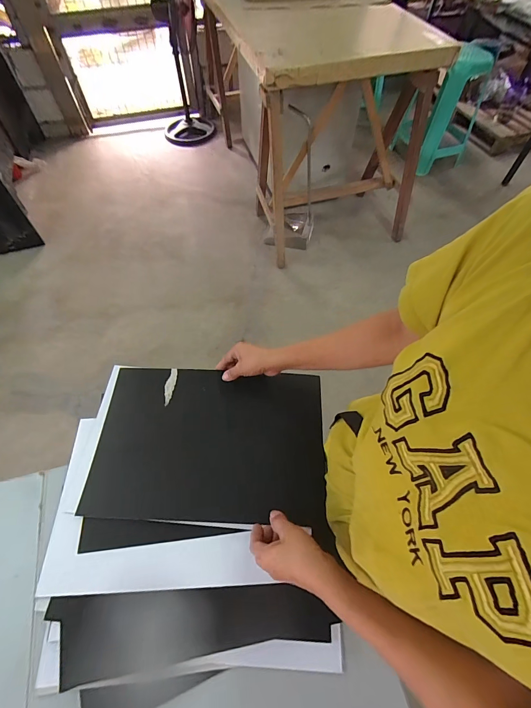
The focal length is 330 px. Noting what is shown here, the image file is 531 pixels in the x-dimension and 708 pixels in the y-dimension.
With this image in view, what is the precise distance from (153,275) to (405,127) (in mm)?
1904

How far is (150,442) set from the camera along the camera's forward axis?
0.567 meters

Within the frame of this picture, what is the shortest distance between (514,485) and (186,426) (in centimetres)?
48.7

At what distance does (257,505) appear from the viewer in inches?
21.16

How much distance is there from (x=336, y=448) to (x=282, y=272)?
1534 mm

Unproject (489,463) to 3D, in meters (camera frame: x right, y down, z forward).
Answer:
(0.150, 0.073, 0.220)

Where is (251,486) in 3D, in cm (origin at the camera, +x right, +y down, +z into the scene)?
(-2.4, 22.4, 55.7)

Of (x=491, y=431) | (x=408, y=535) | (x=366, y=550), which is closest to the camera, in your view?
(x=491, y=431)

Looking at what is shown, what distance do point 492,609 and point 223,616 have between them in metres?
0.367

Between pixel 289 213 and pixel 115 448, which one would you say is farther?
pixel 289 213

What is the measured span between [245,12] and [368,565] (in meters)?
2.378

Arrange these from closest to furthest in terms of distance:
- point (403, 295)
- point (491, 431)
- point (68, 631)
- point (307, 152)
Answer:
point (491, 431)
point (403, 295)
point (68, 631)
point (307, 152)

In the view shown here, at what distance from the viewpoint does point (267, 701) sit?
0.458 meters

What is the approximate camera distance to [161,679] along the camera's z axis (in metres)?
0.423

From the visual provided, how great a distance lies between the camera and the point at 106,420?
0.560 m

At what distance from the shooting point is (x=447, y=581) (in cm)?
22.9

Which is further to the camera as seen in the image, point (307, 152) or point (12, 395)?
point (307, 152)

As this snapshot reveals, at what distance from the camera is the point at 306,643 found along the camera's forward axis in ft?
1.418

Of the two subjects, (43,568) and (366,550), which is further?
(43,568)

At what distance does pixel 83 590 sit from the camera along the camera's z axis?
455 mm

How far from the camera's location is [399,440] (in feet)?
0.929

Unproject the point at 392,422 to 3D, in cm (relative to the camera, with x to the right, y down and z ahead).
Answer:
(11.1, 6.0, 28.9)

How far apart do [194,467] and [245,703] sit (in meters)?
0.322
